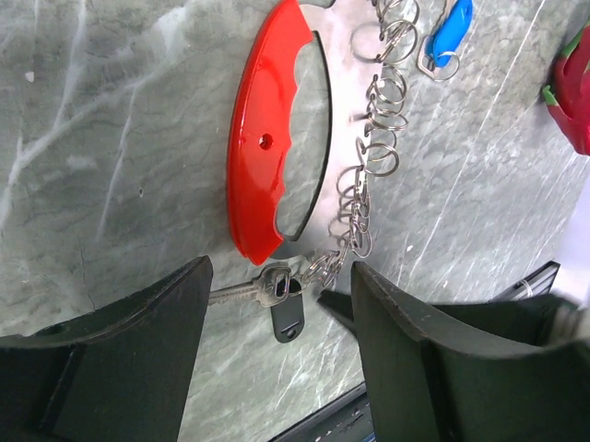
Q: Lateral offset direction of the tiny blue-headed key relative to the TCP: left or right?
A: Right.
Q: How far must I push the gripper forward so the fingertips line up with the red curved clip at pixel column 259, row 135?
A: Approx. 4.8 cm.
Q: fingertips to the tiny blue-headed key, forward component along the gripper's pointing direction only?
A: Approx. 14.6 cm.
Q: How far left or right should I steer the arm to line up with the red curved clip at pixel column 259, row 135?
A: Left: 1.0 cm.
